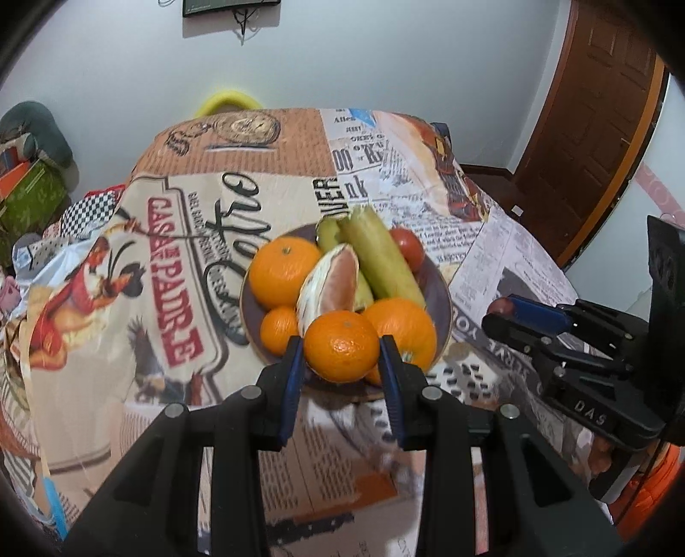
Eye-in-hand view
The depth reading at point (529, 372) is 0.2 metres.
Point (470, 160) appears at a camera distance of 1.7 metres.
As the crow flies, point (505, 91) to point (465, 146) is 0.6 metres.
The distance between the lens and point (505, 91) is 1.2 metres.
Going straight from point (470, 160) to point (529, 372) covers 1.9 metres.
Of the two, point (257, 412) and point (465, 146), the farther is point (465, 146).
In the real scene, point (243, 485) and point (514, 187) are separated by 2.4 metres, point to point.
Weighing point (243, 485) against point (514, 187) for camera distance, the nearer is point (243, 485).
